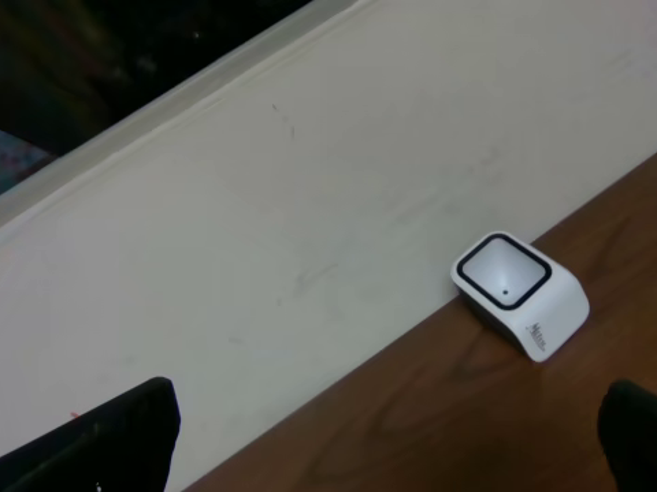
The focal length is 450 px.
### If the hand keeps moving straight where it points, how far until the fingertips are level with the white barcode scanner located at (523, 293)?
approx. 12.3in

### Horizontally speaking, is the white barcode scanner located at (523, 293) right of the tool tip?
yes

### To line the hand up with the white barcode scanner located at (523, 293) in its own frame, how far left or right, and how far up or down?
5.5in to the right, 6.6in down

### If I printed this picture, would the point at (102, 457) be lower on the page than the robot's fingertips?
yes

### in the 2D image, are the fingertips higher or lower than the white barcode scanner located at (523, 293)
lower

